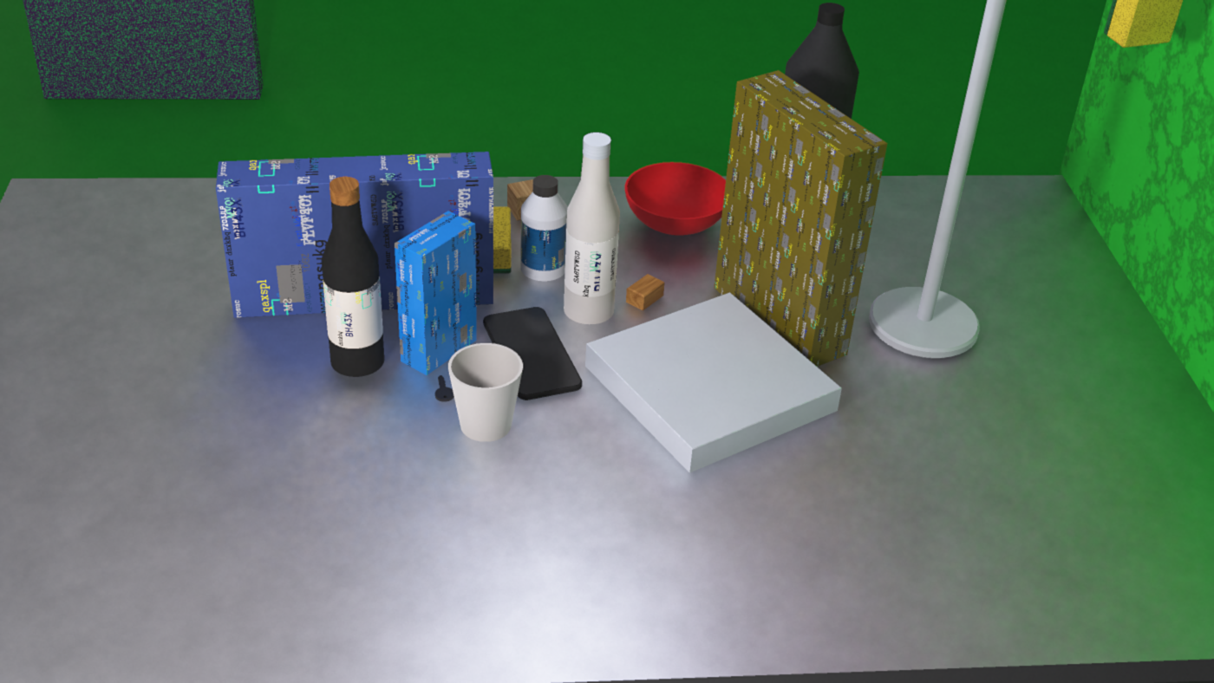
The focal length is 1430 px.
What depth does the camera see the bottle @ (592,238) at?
approximately 1.61 meters

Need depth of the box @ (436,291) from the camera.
approximately 1.55 meters

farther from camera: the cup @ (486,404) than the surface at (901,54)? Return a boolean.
false

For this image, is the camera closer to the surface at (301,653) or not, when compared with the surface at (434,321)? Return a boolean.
true

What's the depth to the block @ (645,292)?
approximately 1.70 meters

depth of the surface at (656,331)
approximately 1.63 meters

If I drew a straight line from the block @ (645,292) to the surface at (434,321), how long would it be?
approximately 0.27 meters

